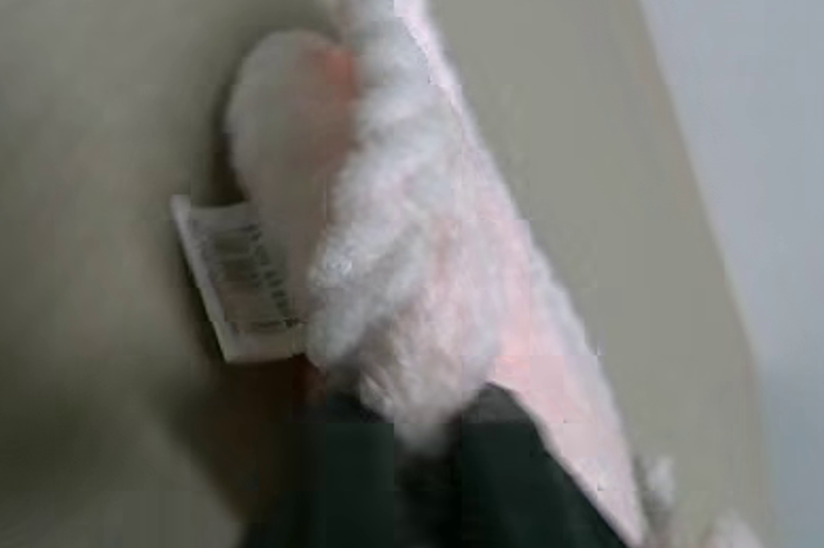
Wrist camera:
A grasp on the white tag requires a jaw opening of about 0.4 inches.
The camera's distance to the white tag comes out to 4.7 inches.
